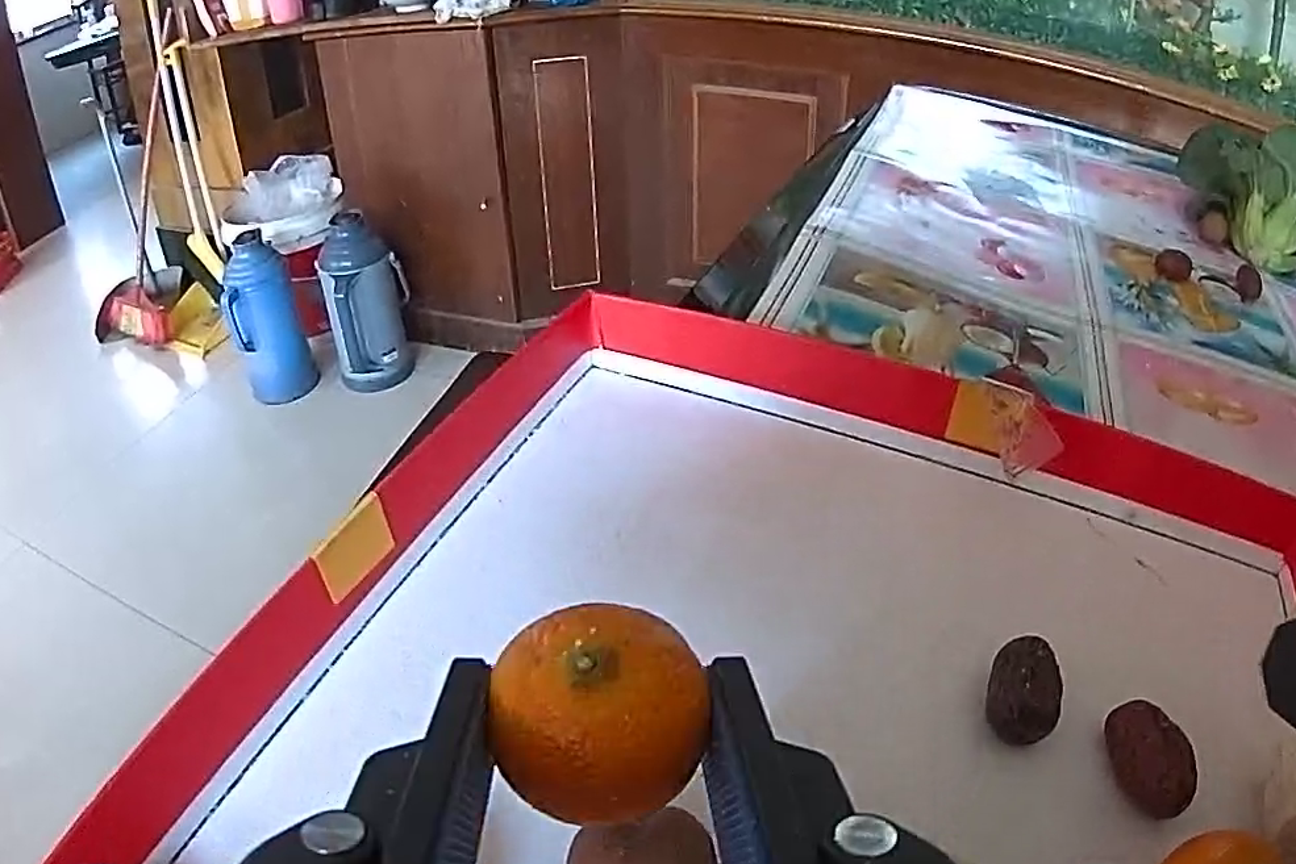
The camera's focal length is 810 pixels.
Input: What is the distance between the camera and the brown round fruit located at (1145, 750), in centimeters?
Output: about 14.1 cm
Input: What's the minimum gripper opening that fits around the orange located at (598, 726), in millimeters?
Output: about 30 mm
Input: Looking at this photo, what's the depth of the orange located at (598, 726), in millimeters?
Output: about 102 mm
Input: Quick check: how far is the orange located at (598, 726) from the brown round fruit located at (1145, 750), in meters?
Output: about 0.130 m
